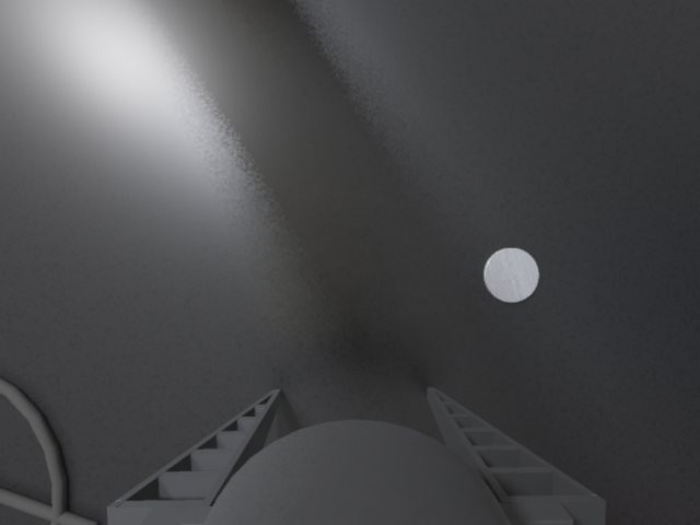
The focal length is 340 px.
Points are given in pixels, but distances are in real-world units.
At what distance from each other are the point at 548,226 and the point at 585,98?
0.204 feet

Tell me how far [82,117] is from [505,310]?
0.699 feet

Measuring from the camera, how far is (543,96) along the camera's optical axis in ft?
0.523

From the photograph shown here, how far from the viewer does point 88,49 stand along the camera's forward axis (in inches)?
6.15

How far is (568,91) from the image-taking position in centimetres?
16.0

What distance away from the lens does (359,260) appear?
0.158m

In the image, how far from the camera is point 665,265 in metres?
0.161

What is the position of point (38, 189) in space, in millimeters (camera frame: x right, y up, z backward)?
(-141, 33, -156)

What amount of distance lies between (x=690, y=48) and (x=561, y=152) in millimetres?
78

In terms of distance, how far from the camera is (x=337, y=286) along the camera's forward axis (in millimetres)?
158

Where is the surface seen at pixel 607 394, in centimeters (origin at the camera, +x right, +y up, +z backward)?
(12.0, -6.2, -16.0)

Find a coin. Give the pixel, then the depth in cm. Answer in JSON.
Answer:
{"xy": [511, 275], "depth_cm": 15.7}

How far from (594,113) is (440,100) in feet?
0.238

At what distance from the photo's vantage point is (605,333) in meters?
0.160

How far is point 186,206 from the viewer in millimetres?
157
